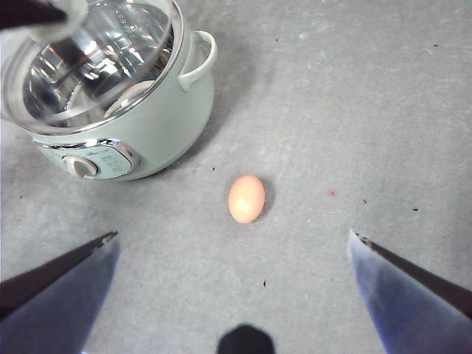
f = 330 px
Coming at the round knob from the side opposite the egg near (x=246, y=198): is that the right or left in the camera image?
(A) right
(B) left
(B) left
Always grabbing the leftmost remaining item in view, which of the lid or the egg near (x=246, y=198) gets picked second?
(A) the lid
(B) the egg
(B) the egg
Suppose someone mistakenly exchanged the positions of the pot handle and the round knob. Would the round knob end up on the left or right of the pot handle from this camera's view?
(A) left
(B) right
(B) right
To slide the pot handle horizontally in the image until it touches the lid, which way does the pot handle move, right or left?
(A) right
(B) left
(B) left
